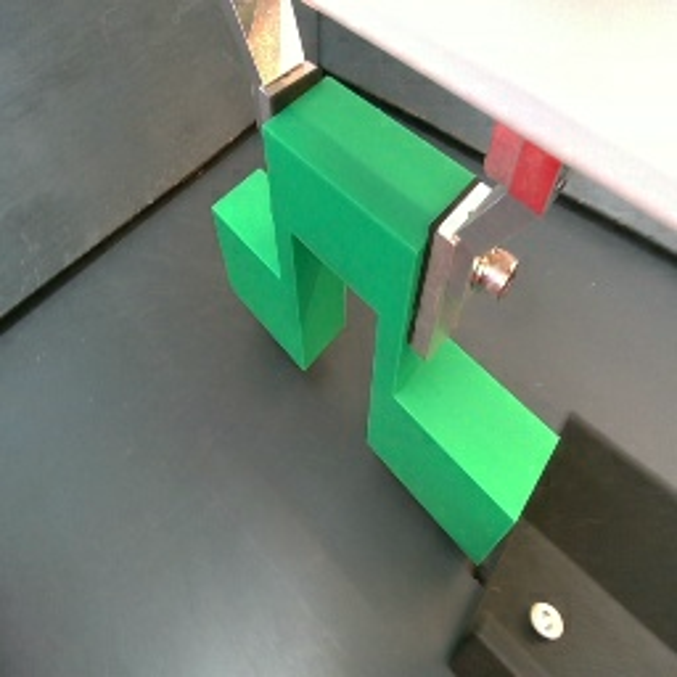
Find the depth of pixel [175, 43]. Approximately 30.2 cm
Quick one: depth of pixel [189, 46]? Approximately 30.7 cm
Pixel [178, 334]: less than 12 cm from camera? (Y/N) N
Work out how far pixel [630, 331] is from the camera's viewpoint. Approximately 23.5 cm
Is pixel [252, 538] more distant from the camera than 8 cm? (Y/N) Y
